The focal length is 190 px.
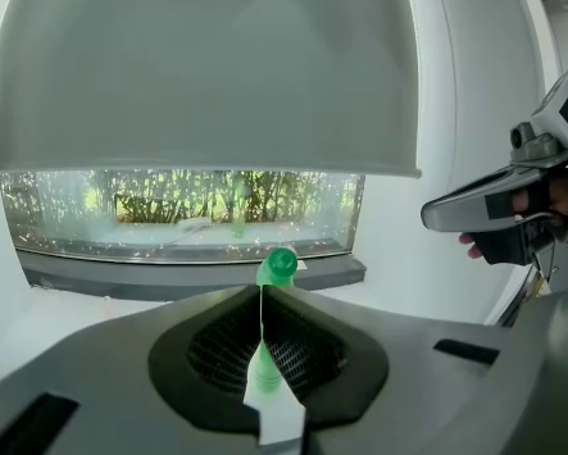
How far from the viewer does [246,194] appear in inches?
20.11

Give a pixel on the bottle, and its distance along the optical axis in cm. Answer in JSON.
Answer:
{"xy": [277, 268], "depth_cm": 18.2}

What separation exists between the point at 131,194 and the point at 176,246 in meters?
0.20

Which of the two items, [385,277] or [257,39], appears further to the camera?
[385,277]

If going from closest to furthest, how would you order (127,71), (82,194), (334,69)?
(127,71)
(334,69)
(82,194)

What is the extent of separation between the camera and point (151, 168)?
197 millimetres

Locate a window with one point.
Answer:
(185, 209)

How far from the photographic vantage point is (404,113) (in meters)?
0.26

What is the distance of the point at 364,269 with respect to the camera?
0.51m

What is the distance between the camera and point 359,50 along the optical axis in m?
0.20

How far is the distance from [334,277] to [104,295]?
0.55 meters

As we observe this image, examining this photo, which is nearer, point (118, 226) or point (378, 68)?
point (378, 68)

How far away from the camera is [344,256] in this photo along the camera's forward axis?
549mm

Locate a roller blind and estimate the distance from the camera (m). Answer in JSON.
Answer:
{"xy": [198, 46], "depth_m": 0.154}

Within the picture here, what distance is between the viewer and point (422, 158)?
0.32 m

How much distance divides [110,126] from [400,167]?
434 millimetres

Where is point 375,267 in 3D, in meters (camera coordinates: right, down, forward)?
(0.232, 0.106, 0.485)

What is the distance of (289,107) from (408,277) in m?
0.41

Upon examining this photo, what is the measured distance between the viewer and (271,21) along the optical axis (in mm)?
160

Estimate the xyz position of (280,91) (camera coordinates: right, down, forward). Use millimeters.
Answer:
(-2, -167, 203)
